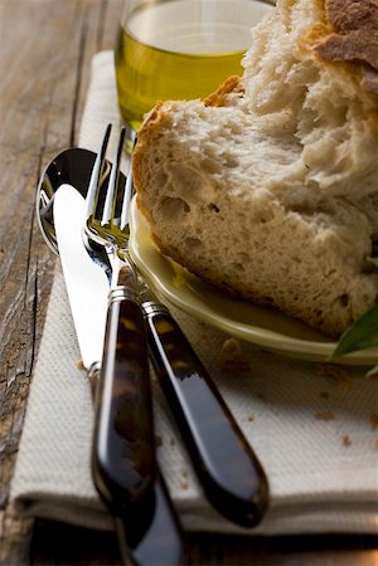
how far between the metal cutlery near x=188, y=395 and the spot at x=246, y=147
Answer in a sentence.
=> Going straight from the metal cutlery near x=188, y=395 to the spot at x=246, y=147 covers 15.4 cm.
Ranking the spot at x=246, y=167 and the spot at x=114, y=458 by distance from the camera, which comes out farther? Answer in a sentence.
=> Ranking the spot at x=246, y=167 and the spot at x=114, y=458 by depth, the farther comes out as the spot at x=246, y=167.
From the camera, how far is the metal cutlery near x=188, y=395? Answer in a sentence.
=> The metal cutlery near x=188, y=395 is at a depth of 63.8 cm.
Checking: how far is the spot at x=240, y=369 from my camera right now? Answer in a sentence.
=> Seen from the camera, the spot at x=240, y=369 lies at a depth of 70.1 cm.
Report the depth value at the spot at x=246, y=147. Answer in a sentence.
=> Relative to the camera, the spot at x=246, y=147 sits at a depth of 74.1 cm.
